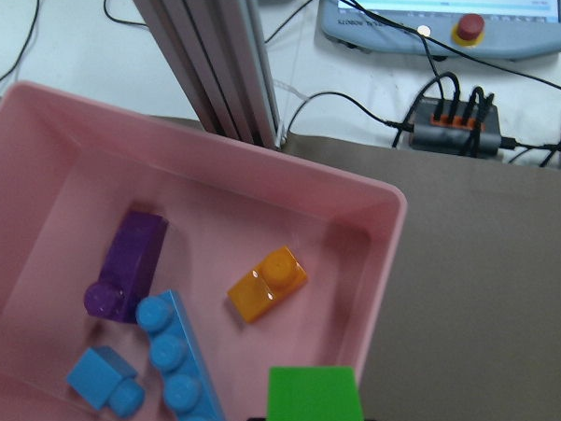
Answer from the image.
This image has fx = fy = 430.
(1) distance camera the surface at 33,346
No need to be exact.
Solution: I'd say 38 centimetres.
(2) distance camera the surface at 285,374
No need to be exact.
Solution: I'd say 15 centimetres.
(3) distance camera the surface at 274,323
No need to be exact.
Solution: I'd say 37 centimetres.
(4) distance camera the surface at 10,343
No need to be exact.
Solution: I'd say 39 centimetres.
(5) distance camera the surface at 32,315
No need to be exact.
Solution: I'd say 39 centimetres.
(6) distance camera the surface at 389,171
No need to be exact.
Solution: I'd say 40 centimetres.
